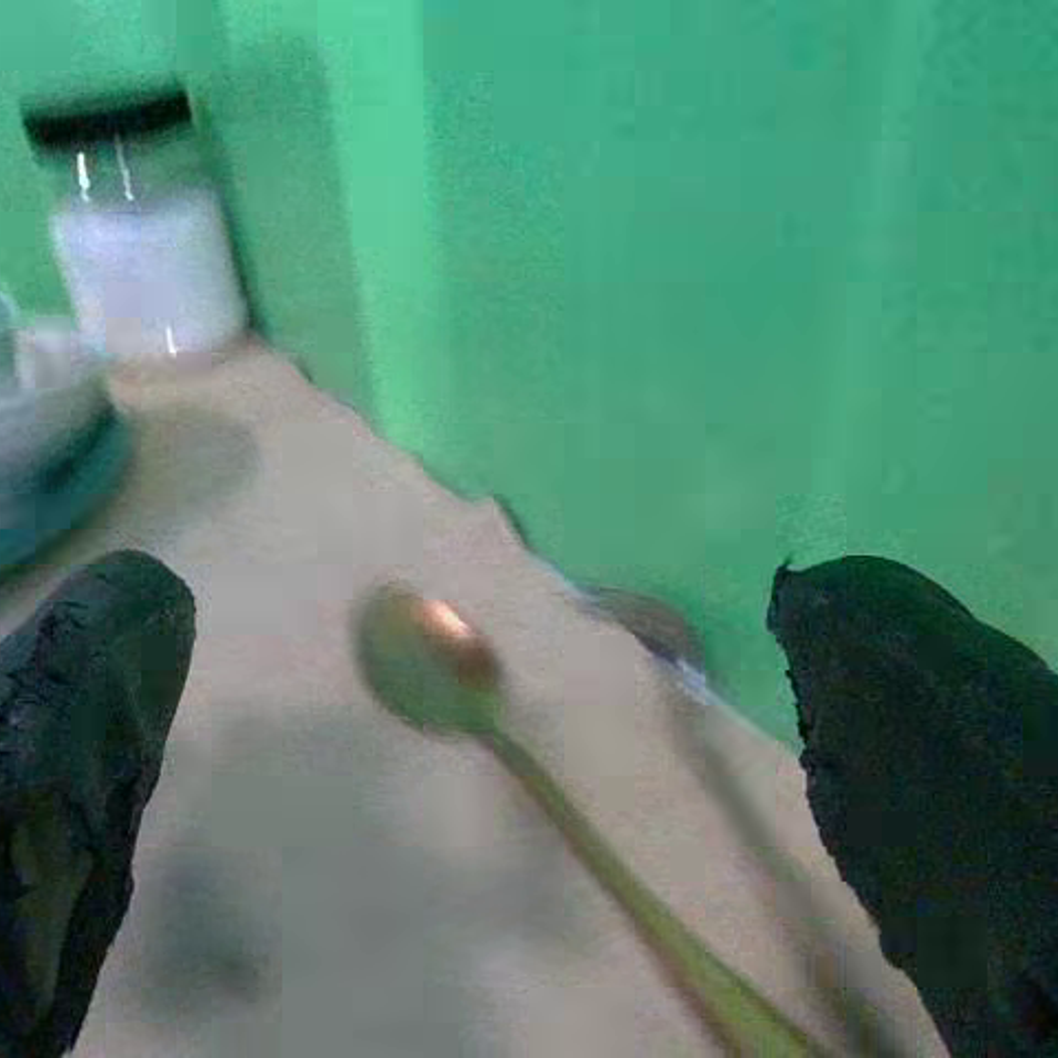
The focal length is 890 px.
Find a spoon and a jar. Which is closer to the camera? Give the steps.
Spoon: at (430, 666), depth: about 28.3 cm
Jar: at (142, 243), depth: about 49.6 cm
Compare the depths: 28.3 < 49.6
Answer: spoon
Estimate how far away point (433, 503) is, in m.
0.367
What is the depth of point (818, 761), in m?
0.091
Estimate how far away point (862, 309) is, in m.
0.165
